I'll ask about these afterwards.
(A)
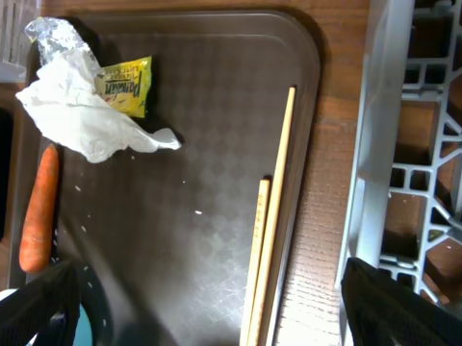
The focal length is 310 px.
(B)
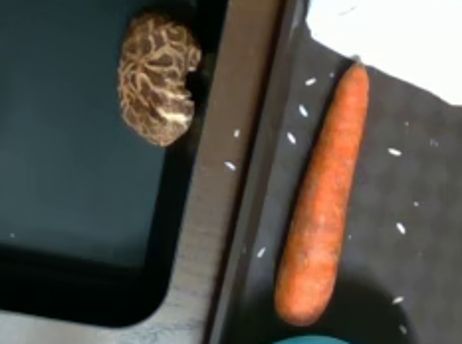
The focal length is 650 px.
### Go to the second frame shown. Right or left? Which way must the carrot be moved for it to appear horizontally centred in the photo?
Left

